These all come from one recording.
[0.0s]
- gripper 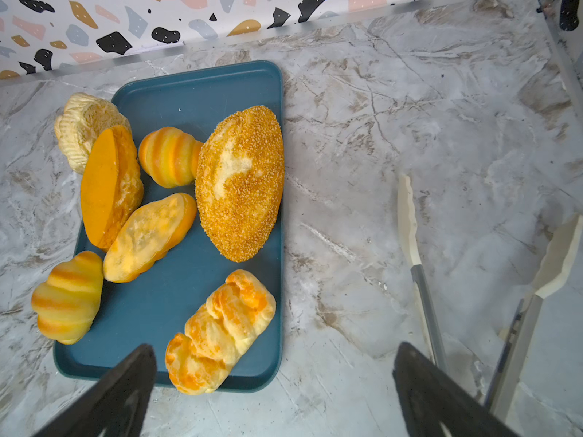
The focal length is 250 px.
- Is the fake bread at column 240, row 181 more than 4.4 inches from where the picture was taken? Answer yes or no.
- yes
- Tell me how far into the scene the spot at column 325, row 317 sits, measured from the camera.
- about 10 inches
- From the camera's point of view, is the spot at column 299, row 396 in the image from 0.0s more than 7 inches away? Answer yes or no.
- yes
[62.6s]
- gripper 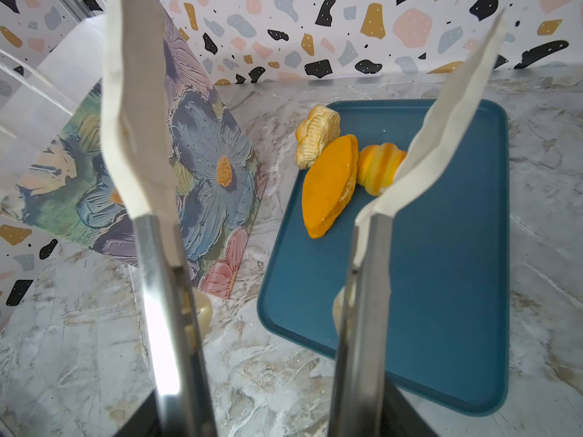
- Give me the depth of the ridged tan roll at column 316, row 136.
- about 14 inches
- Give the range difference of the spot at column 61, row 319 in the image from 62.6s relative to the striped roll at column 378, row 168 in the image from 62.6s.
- about 4 inches
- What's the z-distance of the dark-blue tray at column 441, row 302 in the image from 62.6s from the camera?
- about 11 inches
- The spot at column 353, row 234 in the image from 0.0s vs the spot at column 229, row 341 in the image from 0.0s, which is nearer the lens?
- the spot at column 229, row 341 in the image from 0.0s
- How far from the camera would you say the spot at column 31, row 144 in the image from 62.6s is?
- about 9 inches
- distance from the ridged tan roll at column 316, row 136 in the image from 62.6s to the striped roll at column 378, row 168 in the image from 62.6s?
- about 4 inches
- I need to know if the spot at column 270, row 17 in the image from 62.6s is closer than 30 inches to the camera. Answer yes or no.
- yes
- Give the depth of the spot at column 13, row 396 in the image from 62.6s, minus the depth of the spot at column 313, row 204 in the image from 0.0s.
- 4 inches
